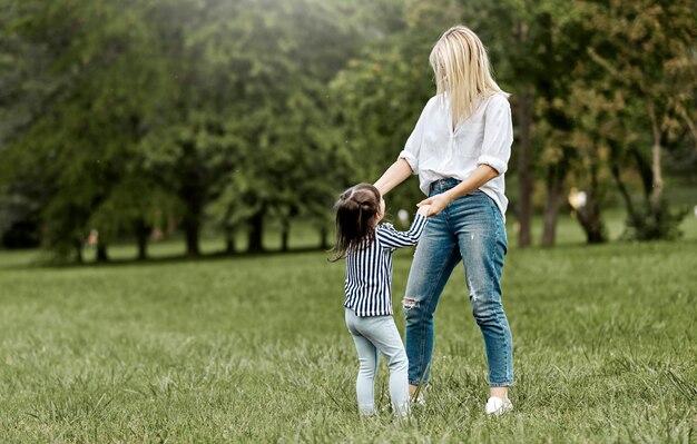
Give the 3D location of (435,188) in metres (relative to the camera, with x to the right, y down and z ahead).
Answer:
(0.43, -0.17, 8.36)

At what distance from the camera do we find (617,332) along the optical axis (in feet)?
42.1

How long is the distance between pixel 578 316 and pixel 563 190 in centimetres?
3092

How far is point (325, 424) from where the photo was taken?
7.69 metres

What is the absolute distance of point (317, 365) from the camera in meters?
11.7

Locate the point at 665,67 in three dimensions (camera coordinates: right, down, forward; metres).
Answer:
(6.30, -3.08, 33.46)

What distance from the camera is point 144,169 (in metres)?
53.1

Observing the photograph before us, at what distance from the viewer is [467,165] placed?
8.22 m

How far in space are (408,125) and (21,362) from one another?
29.1m

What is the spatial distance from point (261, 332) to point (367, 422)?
9.45 meters

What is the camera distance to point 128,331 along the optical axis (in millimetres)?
18503

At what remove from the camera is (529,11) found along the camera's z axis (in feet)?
114

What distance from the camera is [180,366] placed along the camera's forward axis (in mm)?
12591

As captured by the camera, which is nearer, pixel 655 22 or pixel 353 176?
pixel 655 22

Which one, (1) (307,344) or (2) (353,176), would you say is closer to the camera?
(1) (307,344)

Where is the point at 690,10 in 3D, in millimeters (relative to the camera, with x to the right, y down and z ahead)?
(4764, -2944, 23393)

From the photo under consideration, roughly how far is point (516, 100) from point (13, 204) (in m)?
41.7

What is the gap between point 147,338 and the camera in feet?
54.5

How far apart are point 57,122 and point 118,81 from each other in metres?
3.87

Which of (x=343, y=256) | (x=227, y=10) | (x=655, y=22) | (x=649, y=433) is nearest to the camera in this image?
(x=649, y=433)

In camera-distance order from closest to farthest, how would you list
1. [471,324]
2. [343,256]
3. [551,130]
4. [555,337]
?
[343,256] < [555,337] < [471,324] < [551,130]

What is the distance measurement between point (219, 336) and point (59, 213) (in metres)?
39.4
